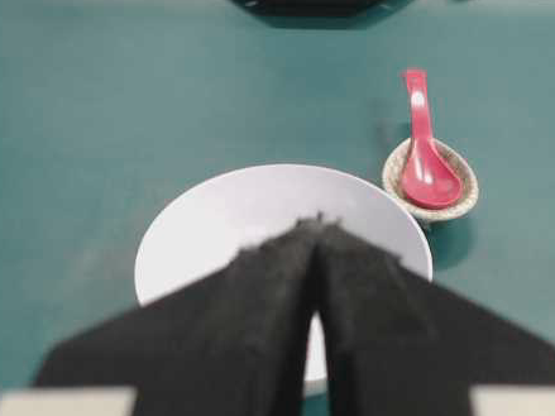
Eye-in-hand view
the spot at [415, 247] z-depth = 43.1 cm
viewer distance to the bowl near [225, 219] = 47.9 cm
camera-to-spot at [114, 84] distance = 60.3 cm
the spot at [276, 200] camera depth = 48.3 cm
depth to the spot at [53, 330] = 44.8 cm
